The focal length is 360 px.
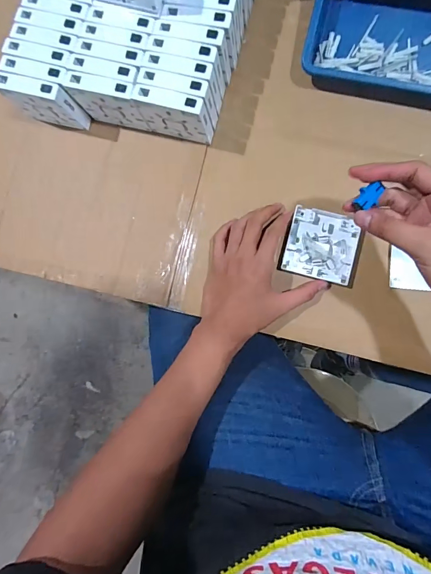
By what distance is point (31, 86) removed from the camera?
1.392 feet

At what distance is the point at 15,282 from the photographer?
130.3 centimetres

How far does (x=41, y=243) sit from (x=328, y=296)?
40.5 cm

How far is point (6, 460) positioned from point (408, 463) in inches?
53.48

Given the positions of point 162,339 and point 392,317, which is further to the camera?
point 162,339

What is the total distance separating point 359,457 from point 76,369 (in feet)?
3.566

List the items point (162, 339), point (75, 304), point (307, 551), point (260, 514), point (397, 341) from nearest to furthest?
point (307, 551) < point (260, 514) < point (397, 341) < point (162, 339) < point (75, 304)

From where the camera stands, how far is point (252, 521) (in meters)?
0.395

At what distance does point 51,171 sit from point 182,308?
280 millimetres

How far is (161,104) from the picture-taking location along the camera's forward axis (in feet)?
1.337

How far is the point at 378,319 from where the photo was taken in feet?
1.449

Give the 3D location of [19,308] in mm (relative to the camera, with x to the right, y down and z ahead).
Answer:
(-682, 71, 1314)

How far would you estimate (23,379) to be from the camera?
4.302 ft

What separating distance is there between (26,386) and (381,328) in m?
1.255

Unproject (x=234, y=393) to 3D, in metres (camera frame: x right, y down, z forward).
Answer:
(0.024, 0.127, 0.446)

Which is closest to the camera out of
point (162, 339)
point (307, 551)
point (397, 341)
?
point (307, 551)

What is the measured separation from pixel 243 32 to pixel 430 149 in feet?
0.989

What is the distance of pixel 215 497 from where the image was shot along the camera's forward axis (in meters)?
0.414

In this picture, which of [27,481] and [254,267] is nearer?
[254,267]

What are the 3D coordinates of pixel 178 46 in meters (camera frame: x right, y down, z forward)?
(-0.043, -0.284, 0.402)

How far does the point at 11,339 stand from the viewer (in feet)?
4.325

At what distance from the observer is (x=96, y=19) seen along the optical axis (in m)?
0.418
